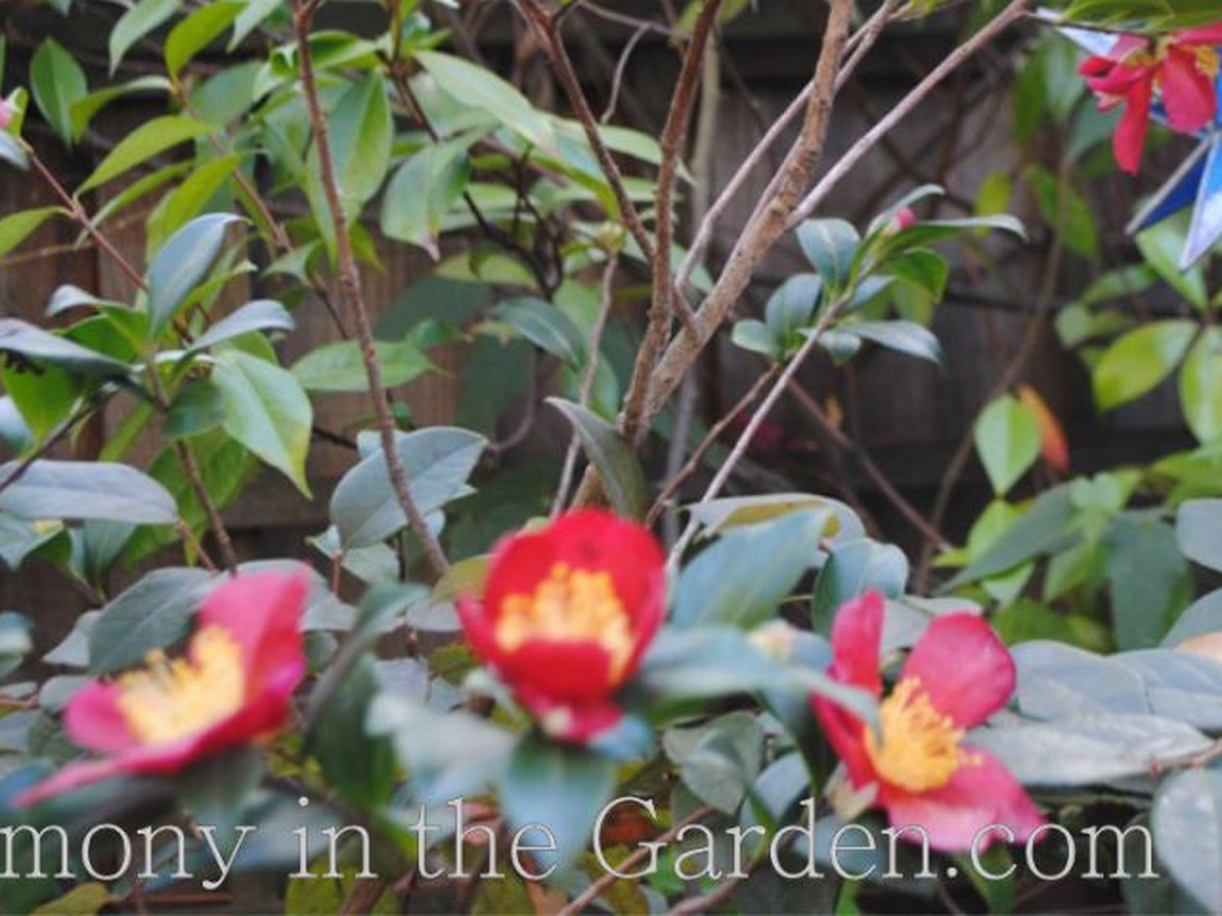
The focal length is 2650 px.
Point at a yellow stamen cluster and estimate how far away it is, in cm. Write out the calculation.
Pixel: (570, 616)
Edges: (500, 607), (633, 630)
Apparent size = sqrt((633 - 500)^2 + (630 - 607)^2) = 135 px
True size: about 3.2 cm
Distance = focal length * true size / apparent size = 2650 * 3.2 / 135 = 62.8 cm
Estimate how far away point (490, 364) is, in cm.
125.5
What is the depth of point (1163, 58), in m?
0.917
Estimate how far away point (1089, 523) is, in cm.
124.2
